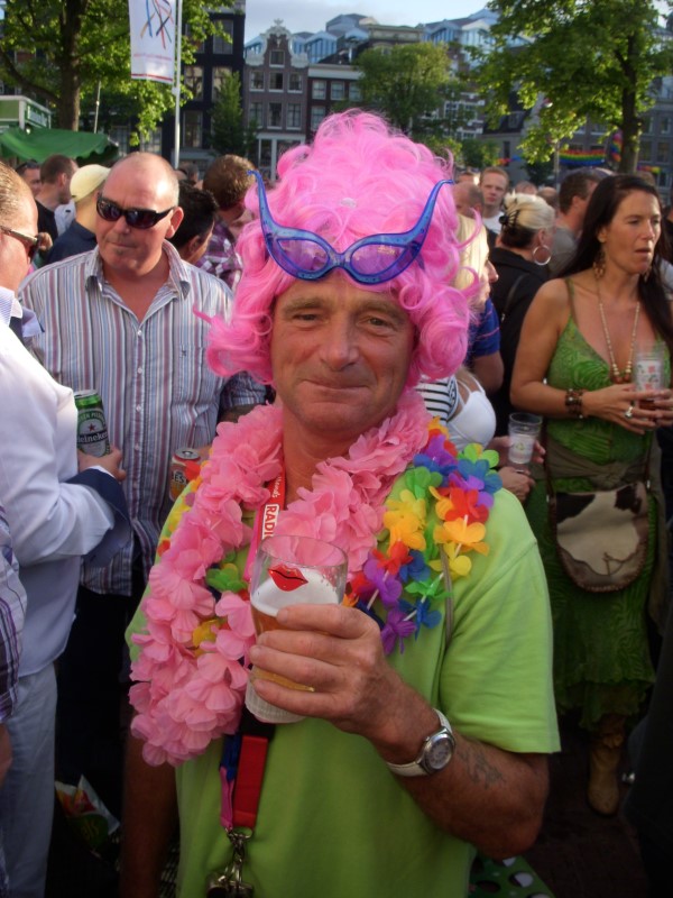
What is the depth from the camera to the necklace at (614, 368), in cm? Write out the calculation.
Opposite edges: (597, 279), (627, 382)
Real size across the line of sight ≈ 25.9 cm
Apparent size = sqrt((627 - 597)^2 + (382 - 279)^2) = 107 px
Focal length ≈ 980 px
Depth = focal length * real size / apparent size = 980 * 25.9 / 107 = 237.2 cm
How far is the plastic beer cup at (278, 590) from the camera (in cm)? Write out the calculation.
Opposite edges: (307, 537), (267, 723)
Real size across the line of sight ≈ 16.1 cm
Apparent size = sqrt((307 - 267)^2 + (723 - 537)^2) = 190 px
Depth = focal length * real size / apparent size = 980 * 16.1 / 190 = 83.0 cm
